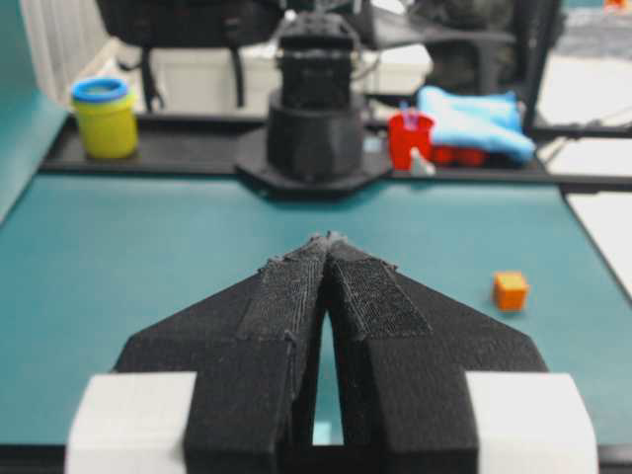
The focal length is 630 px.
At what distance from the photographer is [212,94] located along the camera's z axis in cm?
166.7

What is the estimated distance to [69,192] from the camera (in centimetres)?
59.2

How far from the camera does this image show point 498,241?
527mm

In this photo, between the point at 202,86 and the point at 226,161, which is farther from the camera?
the point at 202,86

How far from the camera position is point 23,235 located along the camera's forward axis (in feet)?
1.711

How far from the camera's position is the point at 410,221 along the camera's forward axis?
553 millimetres

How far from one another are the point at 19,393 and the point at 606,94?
0.804 metres

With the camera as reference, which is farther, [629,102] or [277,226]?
[629,102]

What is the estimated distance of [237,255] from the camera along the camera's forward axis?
501mm

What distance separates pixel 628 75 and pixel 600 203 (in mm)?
225

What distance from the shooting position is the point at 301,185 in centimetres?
56.9

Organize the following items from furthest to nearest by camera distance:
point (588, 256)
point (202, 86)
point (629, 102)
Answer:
point (202, 86), point (629, 102), point (588, 256)

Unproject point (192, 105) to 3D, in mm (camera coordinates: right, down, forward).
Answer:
(-300, -342, 1676)

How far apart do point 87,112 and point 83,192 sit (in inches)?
3.39

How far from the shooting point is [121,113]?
63.4 centimetres

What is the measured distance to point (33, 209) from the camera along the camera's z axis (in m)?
0.560

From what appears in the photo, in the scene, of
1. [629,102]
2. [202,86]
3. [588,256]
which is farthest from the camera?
[202,86]

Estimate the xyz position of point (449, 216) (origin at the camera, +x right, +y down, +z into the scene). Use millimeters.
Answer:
(130, -15, 562)

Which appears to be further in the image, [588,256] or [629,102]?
[629,102]

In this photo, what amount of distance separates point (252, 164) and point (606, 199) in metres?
0.350

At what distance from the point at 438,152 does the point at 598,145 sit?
207mm

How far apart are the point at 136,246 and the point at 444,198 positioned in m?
0.285

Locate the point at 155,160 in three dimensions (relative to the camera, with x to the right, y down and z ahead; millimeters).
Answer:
(-153, -75, 647)
